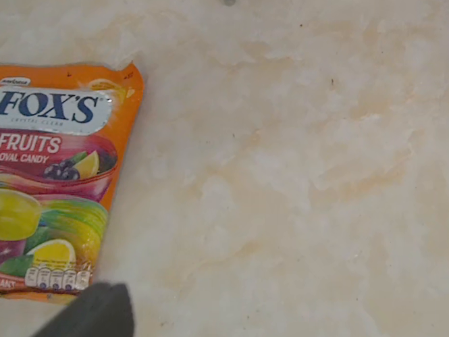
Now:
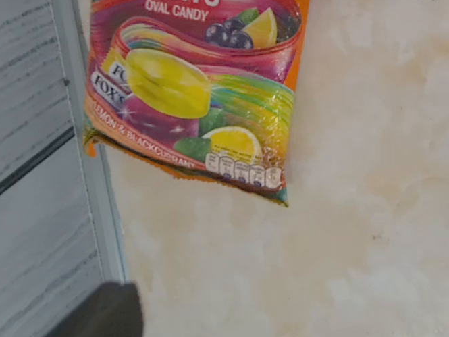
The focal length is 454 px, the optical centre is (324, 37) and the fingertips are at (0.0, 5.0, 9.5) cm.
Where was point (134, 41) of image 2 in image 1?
out of view
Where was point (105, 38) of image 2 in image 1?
out of view
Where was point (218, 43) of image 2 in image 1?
[53, 178]
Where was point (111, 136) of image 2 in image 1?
out of view
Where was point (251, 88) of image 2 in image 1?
[74, 208]
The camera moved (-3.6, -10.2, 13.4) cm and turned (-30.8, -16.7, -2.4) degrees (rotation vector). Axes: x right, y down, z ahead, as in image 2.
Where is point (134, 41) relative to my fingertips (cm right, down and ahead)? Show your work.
Same point in image 1: out of view, so can't triangulate
Estimated depth ≈ 23.1 cm
Right of the camera = (x − centre x) × depth ÷ focal length = (134 − 324) × 23.1 ÷ 454 = -9.7 cm
Down from the camera = (y − centre y) × depth ÷ focal length = (41 − 37) × 23.1 ÷ 454 = 0.2 cm
Offset = (right, down, depth) − fingertips = (-9.7, 0.2, 23.1) − (0.0, 5.0, 9.5) = (-9.7, -4.8, 13.6) cm
Between the fingers? no
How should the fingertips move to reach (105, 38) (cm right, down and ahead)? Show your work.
Same point in image 1: out of view, so can't triangulate
Estimated depth ≈ 23.8 cm
Right of the camera = (x − centre x) × depth ÷ focal length = (105 − 324) × 23.8 ÷ 454 = -11.5 cm
Down from the camera = (y − centre y) × depth ÷ focal length = (38 − 37) × 23.8 ÷ 454 = 0.1 cm
Offset = (right, down, depth) − fingertips = (-11.5, 0.1, 23.8) − (0.0, 5.0, 9.5) = (-11.5, -4.9, 14.3) cm
Between the fingers? no
